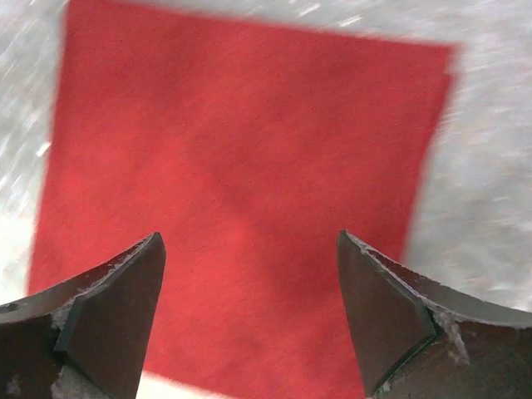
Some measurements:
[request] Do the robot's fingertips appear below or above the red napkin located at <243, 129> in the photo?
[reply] below
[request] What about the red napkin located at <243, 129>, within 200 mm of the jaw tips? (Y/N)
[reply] Y
